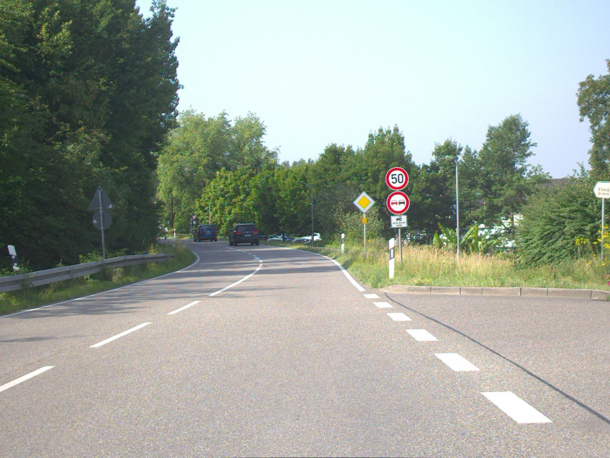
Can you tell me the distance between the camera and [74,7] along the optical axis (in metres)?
66.9

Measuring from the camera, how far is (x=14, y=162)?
158 ft

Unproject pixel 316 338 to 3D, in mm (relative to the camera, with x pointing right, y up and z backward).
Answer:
(138, -1308, -15703)

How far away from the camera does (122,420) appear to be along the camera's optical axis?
31.4 ft

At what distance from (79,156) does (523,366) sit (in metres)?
46.3

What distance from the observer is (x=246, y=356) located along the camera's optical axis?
45.3 feet

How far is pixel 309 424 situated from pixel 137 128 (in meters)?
59.6

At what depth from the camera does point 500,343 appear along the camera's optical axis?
14.5m

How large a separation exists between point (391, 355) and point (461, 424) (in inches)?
180

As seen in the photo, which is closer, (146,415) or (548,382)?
(146,415)

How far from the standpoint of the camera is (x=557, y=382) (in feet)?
36.2

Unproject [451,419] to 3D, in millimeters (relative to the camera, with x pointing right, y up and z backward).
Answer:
(1047, -1346, -9312)

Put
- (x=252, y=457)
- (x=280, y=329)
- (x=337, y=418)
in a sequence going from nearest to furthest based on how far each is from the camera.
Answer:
(x=252, y=457) < (x=337, y=418) < (x=280, y=329)

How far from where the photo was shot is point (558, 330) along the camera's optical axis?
1572cm

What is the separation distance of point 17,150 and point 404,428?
39.8 m

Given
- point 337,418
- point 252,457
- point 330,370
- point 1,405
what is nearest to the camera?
point 252,457

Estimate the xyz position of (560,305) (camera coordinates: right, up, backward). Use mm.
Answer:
(3992, -1184, -20369)

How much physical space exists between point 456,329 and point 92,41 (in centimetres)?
5654

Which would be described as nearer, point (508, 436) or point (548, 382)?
point (508, 436)

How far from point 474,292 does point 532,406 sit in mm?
13602

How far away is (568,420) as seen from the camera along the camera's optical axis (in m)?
9.07

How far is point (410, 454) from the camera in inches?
313

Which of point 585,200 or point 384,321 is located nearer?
point 384,321
